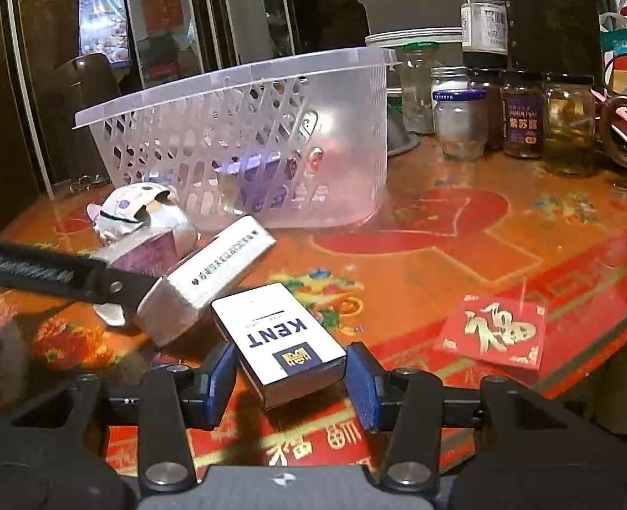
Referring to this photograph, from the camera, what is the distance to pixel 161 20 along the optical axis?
1101 mm

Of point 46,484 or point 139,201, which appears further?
point 139,201

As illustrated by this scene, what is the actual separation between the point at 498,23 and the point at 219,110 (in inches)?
15.86

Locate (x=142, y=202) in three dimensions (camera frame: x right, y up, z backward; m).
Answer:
(-0.126, 0.039, -0.287)

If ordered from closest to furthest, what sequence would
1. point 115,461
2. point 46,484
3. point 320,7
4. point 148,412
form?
point 46,484, point 148,412, point 115,461, point 320,7

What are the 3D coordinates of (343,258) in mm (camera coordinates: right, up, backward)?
(20, -2, -277)

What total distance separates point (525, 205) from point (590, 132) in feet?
0.45

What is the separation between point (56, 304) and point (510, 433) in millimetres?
313

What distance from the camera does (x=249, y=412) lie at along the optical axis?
16.2cm

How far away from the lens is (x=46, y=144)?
1082 mm

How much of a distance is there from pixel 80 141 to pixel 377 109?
2.182ft

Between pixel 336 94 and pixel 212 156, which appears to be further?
pixel 212 156

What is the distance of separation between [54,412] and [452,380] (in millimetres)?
147

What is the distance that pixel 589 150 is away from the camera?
1.135 ft

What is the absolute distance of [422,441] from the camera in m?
0.07

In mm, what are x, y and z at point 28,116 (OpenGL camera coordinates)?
(-889, 437, -1020)

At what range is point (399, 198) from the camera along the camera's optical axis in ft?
1.21

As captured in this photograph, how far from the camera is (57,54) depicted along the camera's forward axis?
3.244 ft

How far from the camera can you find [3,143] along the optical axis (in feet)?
3.30

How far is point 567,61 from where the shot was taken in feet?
1.46

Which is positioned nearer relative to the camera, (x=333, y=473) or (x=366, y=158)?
(x=333, y=473)

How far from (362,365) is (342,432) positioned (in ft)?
0.16

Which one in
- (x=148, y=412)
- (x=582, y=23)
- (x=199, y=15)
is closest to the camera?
(x=148, y=412)
